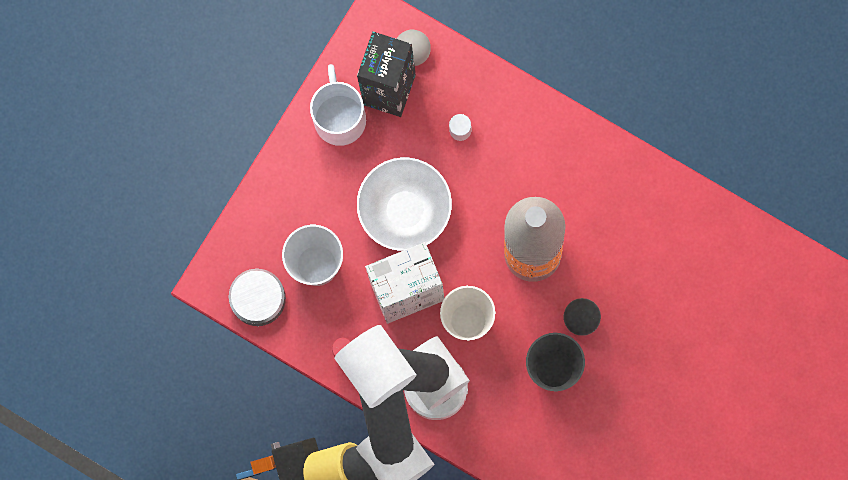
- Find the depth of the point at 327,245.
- about 13.4 feet
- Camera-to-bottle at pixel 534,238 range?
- about 12.6 feet
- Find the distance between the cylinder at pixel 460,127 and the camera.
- about 13.5 feet
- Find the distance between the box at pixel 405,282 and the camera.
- about 12.9 feet
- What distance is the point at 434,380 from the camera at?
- about 12.3 feet
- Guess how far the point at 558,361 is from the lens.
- about 13.4 feet
